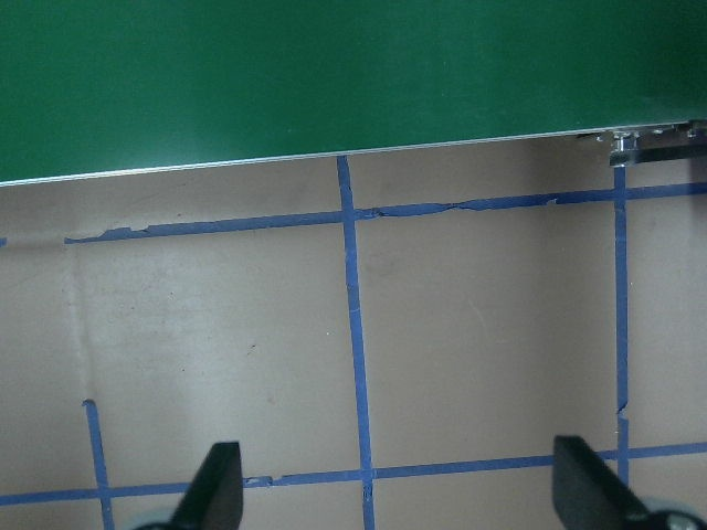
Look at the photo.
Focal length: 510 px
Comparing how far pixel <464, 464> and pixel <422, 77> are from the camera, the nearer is pixel <422, 77>.
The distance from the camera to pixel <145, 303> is 0.454 metres.
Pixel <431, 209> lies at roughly 0.444 metres from the camera.
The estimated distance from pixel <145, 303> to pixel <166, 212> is 0.083 metres.
